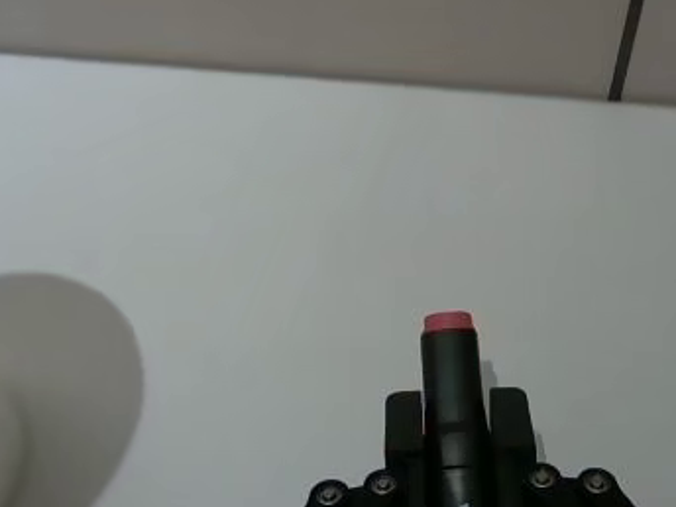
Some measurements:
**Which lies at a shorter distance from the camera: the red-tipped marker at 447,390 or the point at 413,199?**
Pretty sure it's the red-tipped marker at 447,390.

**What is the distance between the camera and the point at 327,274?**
Maybe 253 millimeters.

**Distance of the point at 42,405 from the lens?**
The point at 42,405 sits about 237 millimeters away.

